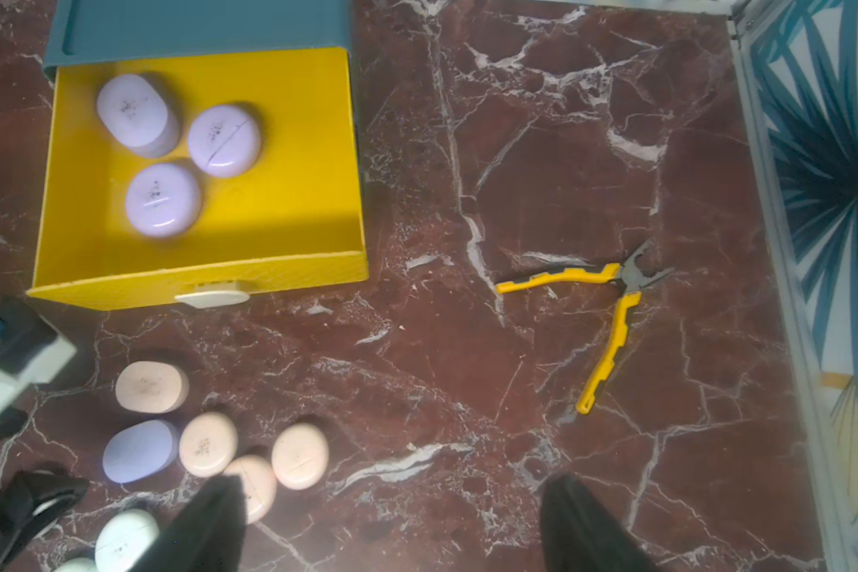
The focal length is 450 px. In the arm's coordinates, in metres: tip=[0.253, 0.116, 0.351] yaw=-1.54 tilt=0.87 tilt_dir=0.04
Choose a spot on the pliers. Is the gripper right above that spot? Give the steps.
Pliers: at (626, 270)
Going straight down, the gripper lands at: (390, 460)
Gap right in the picture ≈ 0.233 m
Gap up in the picture ≈ 0.163 m
Picture right, in the arm's axes = (cos(yaw), sin(yaw)) = (cos(-1.54), sin(-1.54)) = (0.031, -1.000)
Picture up, in the arm's axes = (-sin(yaw), cos(yaw)) = (1.000, 0.031)
Move = gap right × picture right + gap up × picture up = 0.233 × (0.031, -1.000) + 0.163 × (1.000, 0.031) = (0.170, -0.228) m
Goal = tip + move = (0.253, 0.116) + (0.170, -0.228) = (0.423, -0.112) m
Distance to move = √(0.170² + (-0.228)²) = 0.284 m
Lined up (within 0.02 m)? 0.284 ≥ 0.02, so no
